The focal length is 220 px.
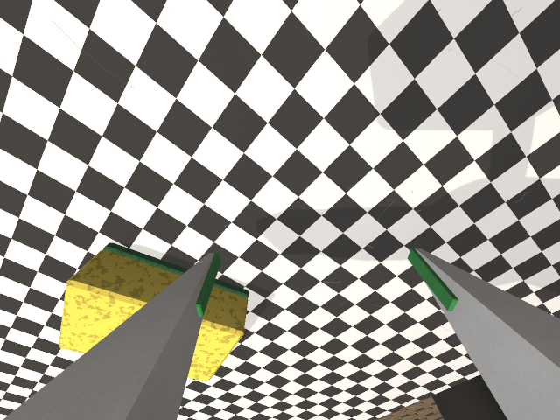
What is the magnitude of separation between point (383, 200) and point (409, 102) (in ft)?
0.174

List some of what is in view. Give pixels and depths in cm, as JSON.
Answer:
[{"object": "sponge", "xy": [130, 289], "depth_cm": 12.4}]

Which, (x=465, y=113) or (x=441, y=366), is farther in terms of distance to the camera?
(x=441, y=366)

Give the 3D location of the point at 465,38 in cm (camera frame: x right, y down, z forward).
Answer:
(8.1, -7.5, 9.6)

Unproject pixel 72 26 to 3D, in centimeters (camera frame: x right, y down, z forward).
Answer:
(-8.6, -7.6, 9.2)

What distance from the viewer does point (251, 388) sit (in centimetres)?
23.5

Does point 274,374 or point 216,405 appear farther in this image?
point 216,405

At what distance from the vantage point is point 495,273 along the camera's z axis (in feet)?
0.536

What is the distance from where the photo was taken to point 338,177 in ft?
0.411

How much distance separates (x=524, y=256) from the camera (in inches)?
6.16

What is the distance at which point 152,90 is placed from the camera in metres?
0.103

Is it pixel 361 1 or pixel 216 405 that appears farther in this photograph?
pixel 216 405

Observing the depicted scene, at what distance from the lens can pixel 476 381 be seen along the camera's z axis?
0.930ft

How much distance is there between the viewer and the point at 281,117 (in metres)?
0.110

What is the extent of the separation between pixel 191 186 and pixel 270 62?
7.5cm

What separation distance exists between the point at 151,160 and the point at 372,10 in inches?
4.86

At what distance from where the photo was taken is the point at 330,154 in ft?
0.390

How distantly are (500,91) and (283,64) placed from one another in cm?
10.5
